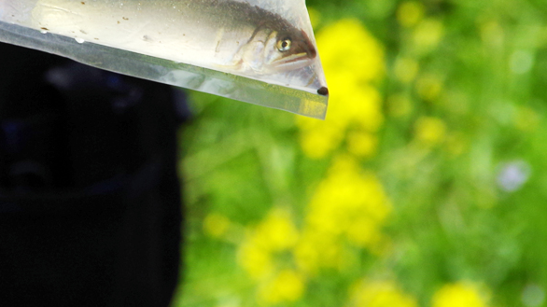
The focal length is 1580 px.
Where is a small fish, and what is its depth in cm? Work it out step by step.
Pixel: (184, 30)
Opposite edges: (35, 7), (316, 52)
Size in the image = √((316 - 35)² + (52 - 7)²) = 285 px
Actual size ≈ 10.4 cm
Distance = focal length · actual size / size in the image = 1580 · 10.4 / 285 = 57.7 cm
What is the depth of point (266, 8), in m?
0.587
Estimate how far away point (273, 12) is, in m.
0.588
